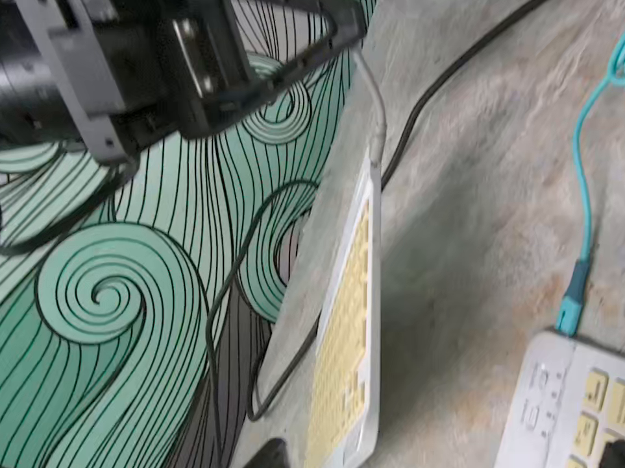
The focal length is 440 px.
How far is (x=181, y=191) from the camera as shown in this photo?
0.628 metres

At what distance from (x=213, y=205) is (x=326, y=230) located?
7.18 inches

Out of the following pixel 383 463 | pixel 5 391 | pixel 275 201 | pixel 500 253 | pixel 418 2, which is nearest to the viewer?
pixel 500 253

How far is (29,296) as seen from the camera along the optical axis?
22.68 inches

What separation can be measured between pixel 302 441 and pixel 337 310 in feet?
0.593

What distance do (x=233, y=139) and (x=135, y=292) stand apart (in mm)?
216

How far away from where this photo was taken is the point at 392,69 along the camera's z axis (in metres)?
0.485

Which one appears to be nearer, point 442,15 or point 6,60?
point 6,60

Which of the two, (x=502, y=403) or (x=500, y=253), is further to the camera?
(x=500, y=253)

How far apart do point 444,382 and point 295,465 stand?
0.676ft

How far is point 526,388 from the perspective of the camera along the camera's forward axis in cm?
18.7

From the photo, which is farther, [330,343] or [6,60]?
[330,343]

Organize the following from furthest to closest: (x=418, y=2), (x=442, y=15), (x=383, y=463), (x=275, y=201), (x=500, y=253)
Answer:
(x=275, y=201)
(x=418, y=2)
(x=442, y=15)
(x=383, y=463)
(x=500, y=253)

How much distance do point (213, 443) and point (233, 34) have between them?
21.31 inches

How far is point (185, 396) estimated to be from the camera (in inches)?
24.38

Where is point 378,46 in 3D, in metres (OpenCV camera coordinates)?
(0.086, -0.226, 0.554)

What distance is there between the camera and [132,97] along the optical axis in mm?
185

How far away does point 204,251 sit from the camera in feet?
2.075

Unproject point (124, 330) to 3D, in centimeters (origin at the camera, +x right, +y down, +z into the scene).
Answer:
(-20.8, 10.5, 60.3)

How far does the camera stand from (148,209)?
61.4 cm

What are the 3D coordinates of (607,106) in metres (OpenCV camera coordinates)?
(0.147, -0.061, 0.189)

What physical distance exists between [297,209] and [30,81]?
477 mm

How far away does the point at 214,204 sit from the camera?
2.101 feet
